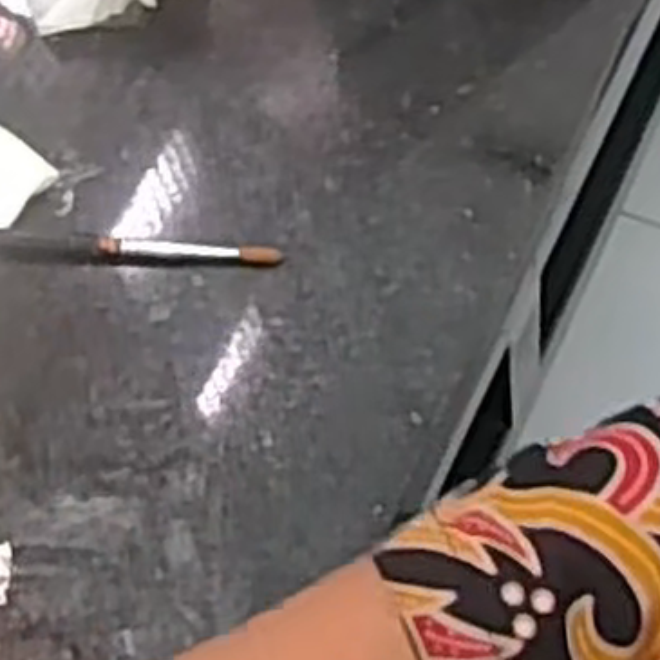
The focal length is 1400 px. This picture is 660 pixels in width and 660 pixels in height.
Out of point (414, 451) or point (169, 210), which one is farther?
point (169, 210)

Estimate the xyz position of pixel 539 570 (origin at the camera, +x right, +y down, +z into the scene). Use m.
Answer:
(0.049, 0.056, 0.331)

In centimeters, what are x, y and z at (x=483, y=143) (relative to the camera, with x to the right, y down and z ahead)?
(5.1, -6.2, 46.1)

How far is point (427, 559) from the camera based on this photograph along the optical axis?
13.23 inches

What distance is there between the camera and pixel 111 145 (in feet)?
1.58

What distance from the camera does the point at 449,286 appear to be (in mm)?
440

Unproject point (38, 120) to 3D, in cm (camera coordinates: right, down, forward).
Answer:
(-10.1, -7.3, 48.8)

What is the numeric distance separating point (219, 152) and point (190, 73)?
0.125ft

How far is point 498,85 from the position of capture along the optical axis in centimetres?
47.1

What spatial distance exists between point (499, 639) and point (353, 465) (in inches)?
4.07

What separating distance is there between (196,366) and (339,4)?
14.7cm

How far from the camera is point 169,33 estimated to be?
1.648ft

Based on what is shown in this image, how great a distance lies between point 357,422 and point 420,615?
0.353 feet

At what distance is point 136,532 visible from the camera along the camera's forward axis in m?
0.42

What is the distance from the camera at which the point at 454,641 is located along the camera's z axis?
0.32 meters

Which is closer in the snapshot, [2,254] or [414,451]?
[414,451]

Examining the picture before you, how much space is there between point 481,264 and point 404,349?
0.04 meters

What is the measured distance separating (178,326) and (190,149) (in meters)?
0.07

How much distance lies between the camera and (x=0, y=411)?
1.442 feet

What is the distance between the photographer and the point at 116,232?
462 mm
